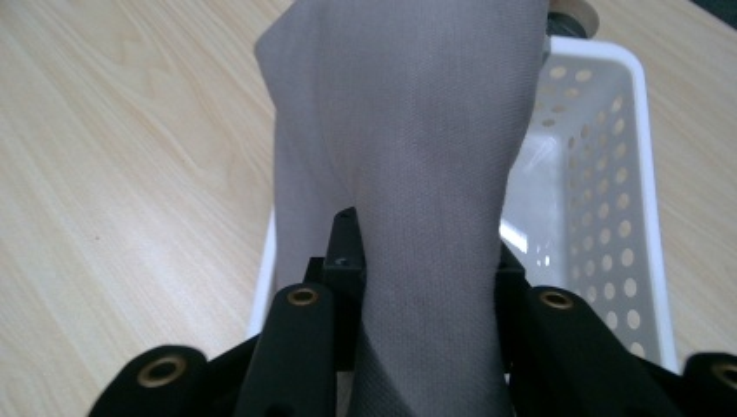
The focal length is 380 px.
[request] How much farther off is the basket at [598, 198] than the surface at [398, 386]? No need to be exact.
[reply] about 144 millimetres
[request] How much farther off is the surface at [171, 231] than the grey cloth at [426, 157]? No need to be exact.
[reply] about 165 millimetres
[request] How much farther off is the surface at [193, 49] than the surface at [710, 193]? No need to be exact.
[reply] about 42 millimetres
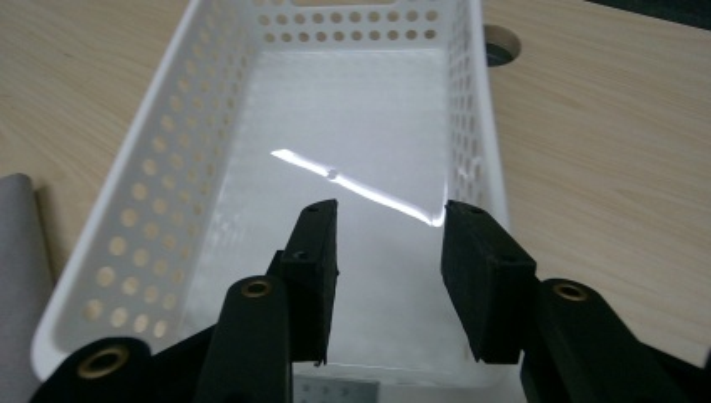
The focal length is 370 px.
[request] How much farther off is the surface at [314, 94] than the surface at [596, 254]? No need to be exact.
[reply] about 76 millimetres
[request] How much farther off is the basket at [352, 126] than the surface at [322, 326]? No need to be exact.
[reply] about 183 millimetres
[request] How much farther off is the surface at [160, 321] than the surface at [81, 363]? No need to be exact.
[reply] about 137 millimetres
